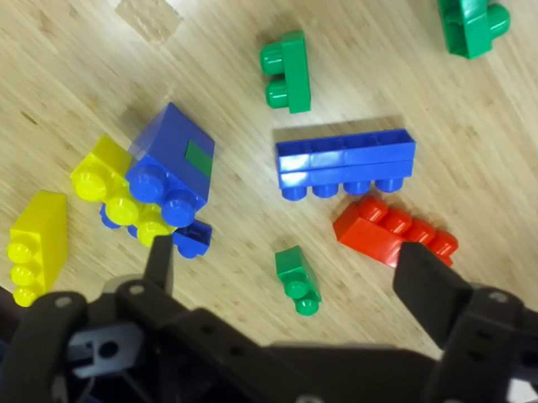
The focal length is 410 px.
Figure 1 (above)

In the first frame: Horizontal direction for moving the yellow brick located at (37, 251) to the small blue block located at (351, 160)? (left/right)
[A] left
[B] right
B
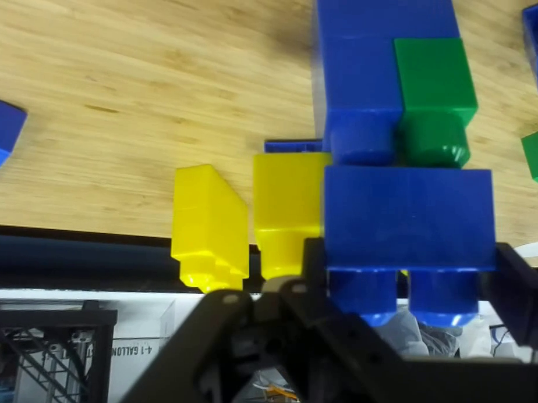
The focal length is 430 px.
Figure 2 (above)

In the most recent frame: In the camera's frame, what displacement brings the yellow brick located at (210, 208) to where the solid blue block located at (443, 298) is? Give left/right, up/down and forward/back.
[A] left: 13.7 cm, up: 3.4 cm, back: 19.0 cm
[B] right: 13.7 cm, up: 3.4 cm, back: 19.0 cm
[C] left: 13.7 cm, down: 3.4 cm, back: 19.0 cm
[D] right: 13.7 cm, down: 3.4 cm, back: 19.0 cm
D
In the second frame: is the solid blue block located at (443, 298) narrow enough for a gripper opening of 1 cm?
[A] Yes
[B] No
B
